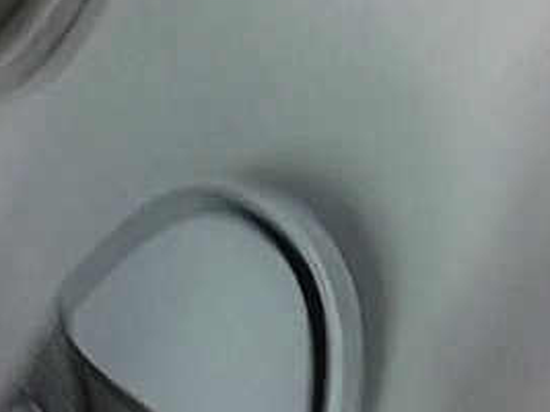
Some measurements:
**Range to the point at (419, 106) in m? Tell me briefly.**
Estimated at 0.201 metres.

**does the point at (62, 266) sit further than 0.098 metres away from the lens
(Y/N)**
Y

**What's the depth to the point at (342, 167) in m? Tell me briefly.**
0.203 metres from the camera.

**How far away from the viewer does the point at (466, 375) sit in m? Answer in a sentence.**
It's about 0.179 metres away.

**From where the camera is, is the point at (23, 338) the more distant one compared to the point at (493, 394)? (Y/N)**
Y

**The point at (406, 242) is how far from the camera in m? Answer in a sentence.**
Its depth is about 0.193 metres.

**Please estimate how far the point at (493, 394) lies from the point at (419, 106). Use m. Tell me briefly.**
roughly 0.084 metres

